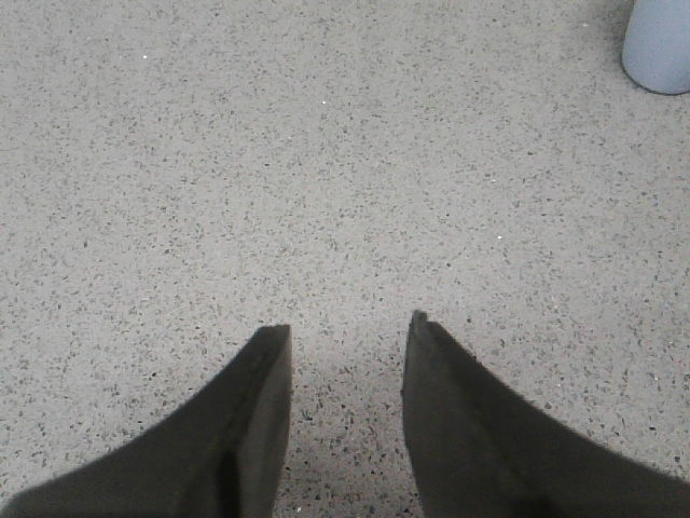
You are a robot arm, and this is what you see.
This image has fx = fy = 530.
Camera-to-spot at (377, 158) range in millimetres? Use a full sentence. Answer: Relative to the camera, the spot at (377, 158) sits at a depth of 331 mm.
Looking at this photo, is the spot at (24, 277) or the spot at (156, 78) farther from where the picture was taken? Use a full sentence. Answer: Ranking the spot at (24, 277) and the spot at (156, 78) by depth, the farther comes out as the spot at (156, 78).
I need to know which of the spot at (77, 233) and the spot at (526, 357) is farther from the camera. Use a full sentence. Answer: In this photo, of the spot at (77, 233) and the spot at (526, 357), the more distant one is the spot at (77, 233).
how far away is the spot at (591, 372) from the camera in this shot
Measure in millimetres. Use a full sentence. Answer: The camera sees the spot at (591, 372) at a depth of 267 mm.
